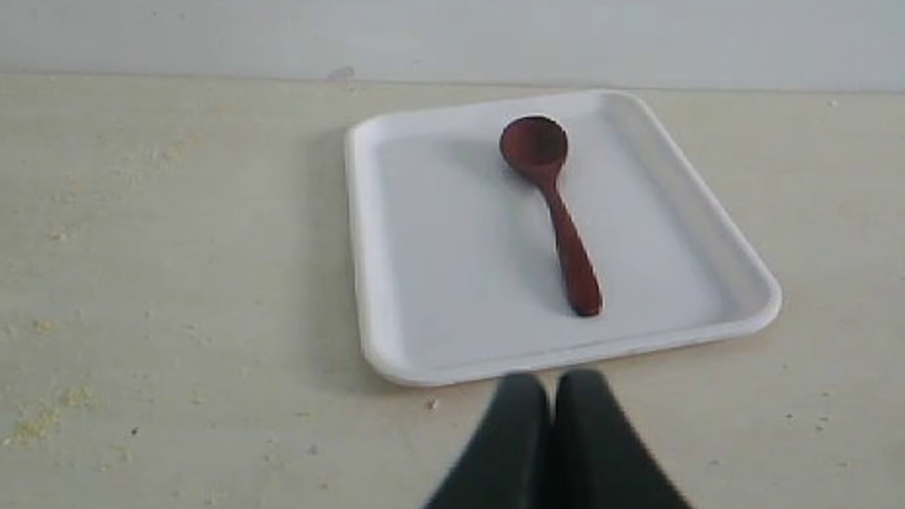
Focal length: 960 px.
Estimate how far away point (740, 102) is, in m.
0.660
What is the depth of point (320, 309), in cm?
46.6
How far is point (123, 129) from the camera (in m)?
0.634
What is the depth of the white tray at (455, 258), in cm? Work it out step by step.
Actual size: about 19.7 cm
Edge pixels: (355, 257), (725, 211)
Apparent size = sqrt((725 - 355)^2 + (257 - 211)^2) = 373 px
Distance = focal length * actual size / apparent size = 960 * 19.7 / 373 = 50.7 cm
